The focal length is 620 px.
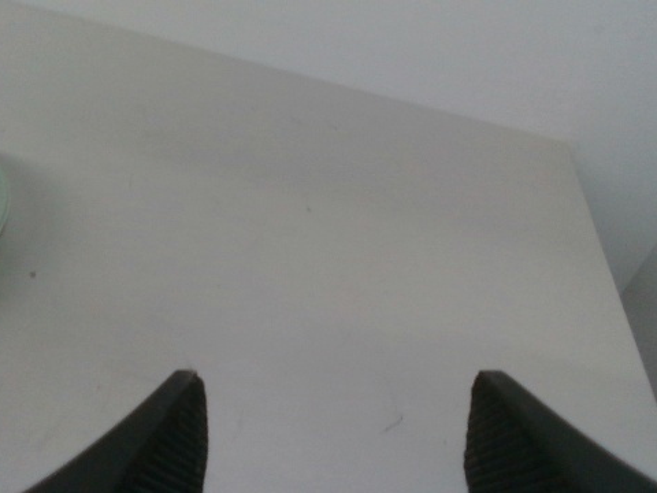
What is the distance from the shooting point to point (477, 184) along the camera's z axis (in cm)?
52.2

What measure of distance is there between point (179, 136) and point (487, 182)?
0.842ft

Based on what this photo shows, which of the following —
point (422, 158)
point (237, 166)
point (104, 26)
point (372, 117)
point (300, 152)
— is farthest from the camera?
point (104, 26)

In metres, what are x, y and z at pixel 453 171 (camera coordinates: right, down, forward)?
(0.106, -0.063, 0.529)

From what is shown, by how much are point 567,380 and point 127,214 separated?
0.944 feet

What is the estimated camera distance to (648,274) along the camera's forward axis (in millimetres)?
675

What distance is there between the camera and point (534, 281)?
0.430 metres

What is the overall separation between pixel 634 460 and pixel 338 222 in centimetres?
22.6

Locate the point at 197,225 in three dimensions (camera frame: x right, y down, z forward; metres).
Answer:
(-0.086, -0.014, 0.404)

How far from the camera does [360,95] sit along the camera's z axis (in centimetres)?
61.2

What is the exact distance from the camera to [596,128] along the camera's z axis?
613 millimetres

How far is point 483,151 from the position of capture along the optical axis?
571mm

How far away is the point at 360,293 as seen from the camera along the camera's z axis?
1.259 feet

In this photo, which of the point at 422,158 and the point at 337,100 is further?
the point at 337,100

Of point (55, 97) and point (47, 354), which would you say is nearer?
point (47, 354)

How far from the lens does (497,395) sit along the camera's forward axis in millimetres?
105

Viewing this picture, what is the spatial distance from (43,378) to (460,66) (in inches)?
18.20
